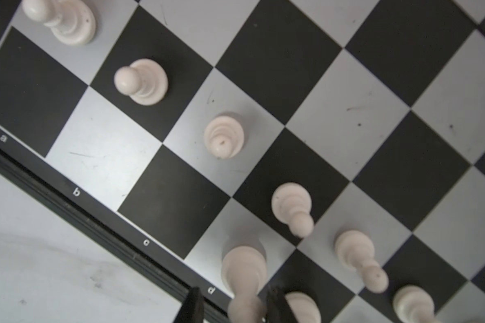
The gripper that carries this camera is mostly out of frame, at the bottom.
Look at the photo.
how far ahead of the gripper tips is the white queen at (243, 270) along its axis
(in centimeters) 1.5 cm
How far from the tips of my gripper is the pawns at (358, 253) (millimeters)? 54 mm
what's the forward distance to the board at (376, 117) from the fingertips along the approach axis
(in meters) 0.041 m
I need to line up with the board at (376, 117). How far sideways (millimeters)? right 59 mm
